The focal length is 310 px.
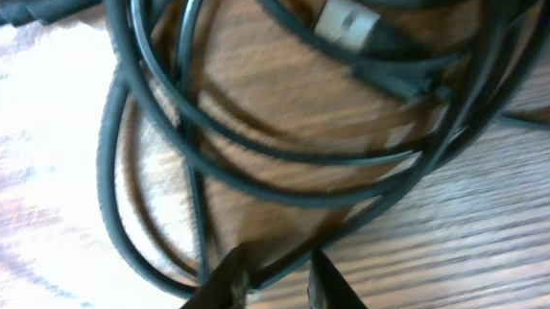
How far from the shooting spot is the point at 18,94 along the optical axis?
0.246ft

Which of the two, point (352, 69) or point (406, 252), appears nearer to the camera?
point (352, 69)

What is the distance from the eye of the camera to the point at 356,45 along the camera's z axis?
3.03 inches

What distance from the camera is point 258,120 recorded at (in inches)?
3.23

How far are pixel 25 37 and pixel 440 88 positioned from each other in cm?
10.1

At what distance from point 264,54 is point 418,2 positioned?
39 millimetres

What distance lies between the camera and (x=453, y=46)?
3.11 inches

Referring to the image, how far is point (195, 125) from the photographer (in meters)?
0.08

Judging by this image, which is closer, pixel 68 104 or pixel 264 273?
pixel 68 104

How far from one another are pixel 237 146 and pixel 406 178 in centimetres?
4.9

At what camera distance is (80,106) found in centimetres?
7.7

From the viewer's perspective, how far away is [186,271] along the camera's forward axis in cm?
9.7

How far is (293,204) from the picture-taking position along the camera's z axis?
0.296 ft

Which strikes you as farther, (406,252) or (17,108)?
(406,252)

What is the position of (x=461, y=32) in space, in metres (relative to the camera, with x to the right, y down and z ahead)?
(0.047, -0.031, 0.078)

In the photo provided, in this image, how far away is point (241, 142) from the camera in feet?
0.27

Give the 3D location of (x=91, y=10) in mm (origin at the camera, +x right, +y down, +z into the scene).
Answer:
(-41, -32, 70)

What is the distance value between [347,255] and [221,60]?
0.233 feet

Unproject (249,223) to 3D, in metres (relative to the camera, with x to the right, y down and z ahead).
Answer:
(-0.008, 0.020, 0.093)

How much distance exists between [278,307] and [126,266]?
51 millimetres
